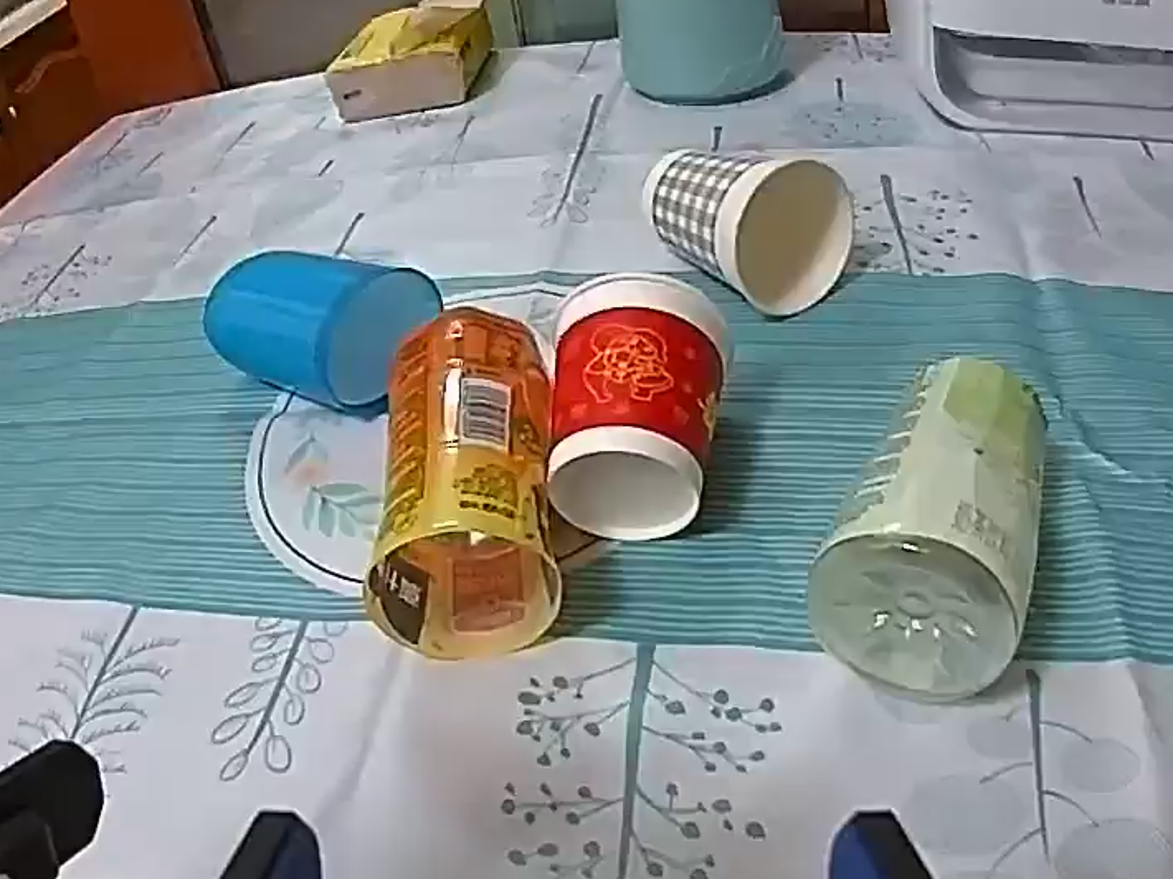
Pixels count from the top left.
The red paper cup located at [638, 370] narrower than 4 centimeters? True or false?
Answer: false
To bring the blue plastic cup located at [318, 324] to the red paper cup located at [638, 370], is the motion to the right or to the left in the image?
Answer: right
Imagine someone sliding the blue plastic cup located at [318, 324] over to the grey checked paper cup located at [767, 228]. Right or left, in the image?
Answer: right
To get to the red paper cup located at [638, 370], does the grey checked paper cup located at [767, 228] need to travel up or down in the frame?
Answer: down
